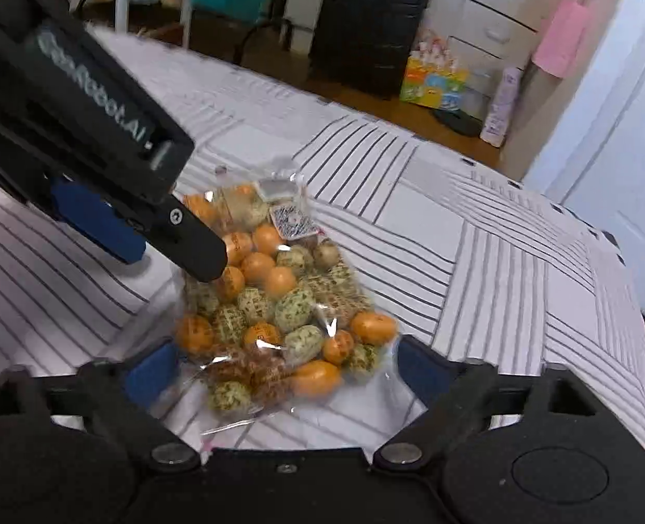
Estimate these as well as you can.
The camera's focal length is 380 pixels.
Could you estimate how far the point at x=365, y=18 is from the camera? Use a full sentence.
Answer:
In this image, the depth of the point at x=365, y=18 is roughly 118.5 cm.
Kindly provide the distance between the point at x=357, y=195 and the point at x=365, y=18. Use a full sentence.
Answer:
As the crow flies, the point at x=357, y=195 to the point at x=365, y=18 is 120.8 cm.
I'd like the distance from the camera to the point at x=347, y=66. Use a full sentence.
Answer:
Looking through the camera, the point at x=347, y=66 is about 134.8 cm away.
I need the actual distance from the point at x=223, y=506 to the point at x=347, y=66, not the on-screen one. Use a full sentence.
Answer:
The vector from the point at x=223, y=506 to the point at x=347, y=66 has a length of 152.2 cm.
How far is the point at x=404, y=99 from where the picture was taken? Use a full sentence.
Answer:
The distance between the camera and the point at x=404, y=99 comes out to 147.0 cm.
